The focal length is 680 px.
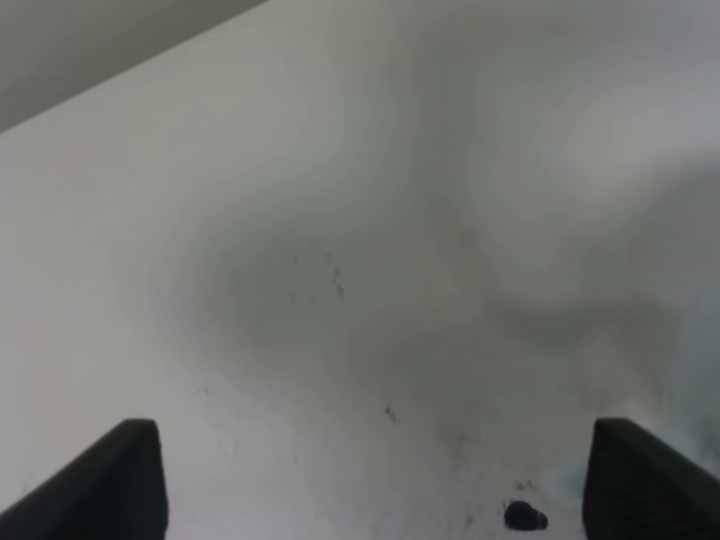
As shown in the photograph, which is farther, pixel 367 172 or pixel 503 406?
pixel 367 172

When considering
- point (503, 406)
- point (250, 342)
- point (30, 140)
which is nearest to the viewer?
point (503, 406)

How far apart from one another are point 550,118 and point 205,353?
0.455ft

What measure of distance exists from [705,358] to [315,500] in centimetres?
12.1

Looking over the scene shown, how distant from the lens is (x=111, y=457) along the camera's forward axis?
101 millimetres

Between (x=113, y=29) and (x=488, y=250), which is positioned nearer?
(x=488, y=250)

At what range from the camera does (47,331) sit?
9.86 inches

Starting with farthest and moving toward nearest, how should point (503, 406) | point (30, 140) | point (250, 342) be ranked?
point (30, 140) > point (250, 342) > point (503, 406)

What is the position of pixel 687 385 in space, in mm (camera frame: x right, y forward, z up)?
(92, 195, -33)

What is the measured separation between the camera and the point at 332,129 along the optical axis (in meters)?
0.24

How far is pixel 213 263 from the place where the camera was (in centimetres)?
24.1

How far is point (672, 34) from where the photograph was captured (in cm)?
22.1

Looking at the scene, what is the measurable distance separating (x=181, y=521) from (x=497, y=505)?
0.10 meters

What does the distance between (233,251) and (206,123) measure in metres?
0.05

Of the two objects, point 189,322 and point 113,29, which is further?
point 113,29

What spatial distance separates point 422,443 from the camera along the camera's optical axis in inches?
8.14

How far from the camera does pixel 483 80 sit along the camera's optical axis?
0.765 feet

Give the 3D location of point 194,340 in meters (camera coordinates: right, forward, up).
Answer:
(-0.057, 0.235, -0.025)

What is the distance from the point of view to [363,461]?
0.21 meters

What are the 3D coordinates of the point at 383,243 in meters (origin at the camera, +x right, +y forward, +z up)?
(0.008, 0.227, 0.008)

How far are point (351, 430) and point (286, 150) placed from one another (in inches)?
3.97

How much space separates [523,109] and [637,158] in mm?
39

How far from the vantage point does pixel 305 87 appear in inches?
9.82
